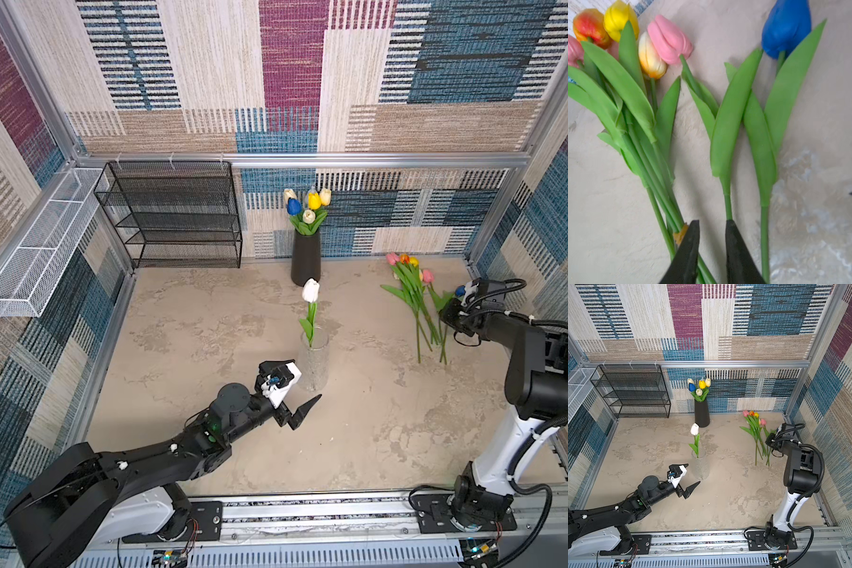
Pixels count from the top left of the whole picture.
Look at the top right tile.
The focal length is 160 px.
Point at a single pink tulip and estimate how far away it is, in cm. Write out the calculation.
Location: (669, 39)
Edge pixels: (657, 52), (679, 29)
Apparent span = √((679 - 657)² + (52 - 29)²) = 32 px
Physical span ≈ 3.0 cm
Distance = focal length × physical span / apparent span = 160 × 3.0 / 32 = 15.0 cm
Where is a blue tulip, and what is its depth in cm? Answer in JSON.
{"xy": [786, 27], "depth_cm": 10.8}
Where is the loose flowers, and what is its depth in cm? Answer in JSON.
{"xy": [635, 110], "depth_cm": 13.9}
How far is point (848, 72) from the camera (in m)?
0.113
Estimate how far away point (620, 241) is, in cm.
18.1
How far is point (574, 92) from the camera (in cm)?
16.3
